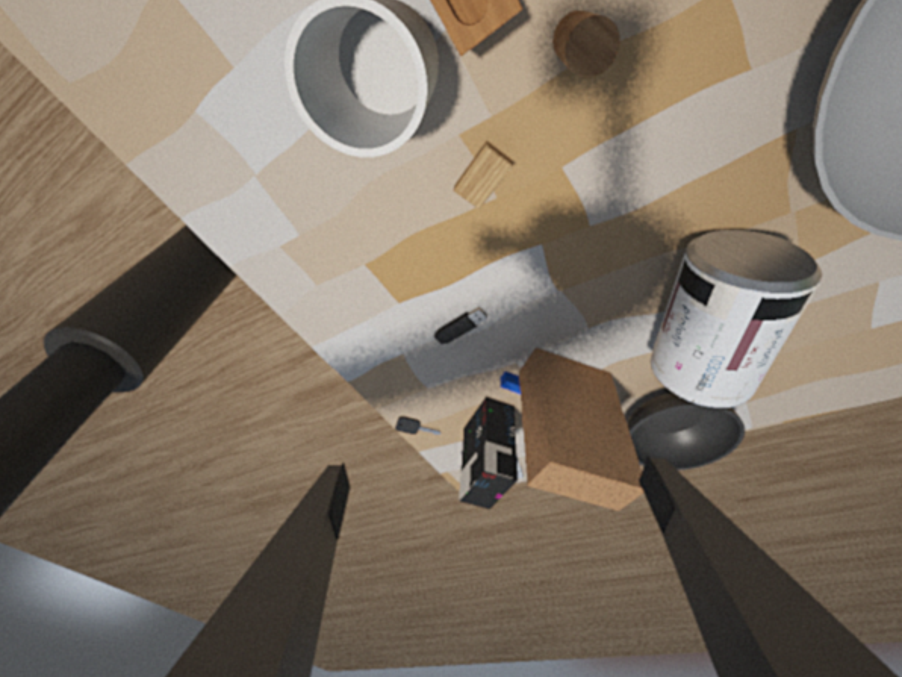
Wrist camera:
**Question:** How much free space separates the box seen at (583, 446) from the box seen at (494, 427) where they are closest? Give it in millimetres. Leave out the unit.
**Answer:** 47

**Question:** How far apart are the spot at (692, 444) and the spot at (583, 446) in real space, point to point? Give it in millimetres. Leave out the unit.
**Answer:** 197

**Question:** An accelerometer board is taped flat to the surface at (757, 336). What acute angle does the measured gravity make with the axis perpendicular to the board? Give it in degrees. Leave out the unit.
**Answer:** 0

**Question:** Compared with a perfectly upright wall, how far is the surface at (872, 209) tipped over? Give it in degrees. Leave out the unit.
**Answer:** 32

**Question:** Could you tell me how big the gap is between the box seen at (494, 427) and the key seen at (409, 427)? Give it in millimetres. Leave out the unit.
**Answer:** 27

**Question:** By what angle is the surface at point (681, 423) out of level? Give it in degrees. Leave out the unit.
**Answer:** 1

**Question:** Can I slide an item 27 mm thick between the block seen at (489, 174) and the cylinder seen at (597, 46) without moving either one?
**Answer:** yep

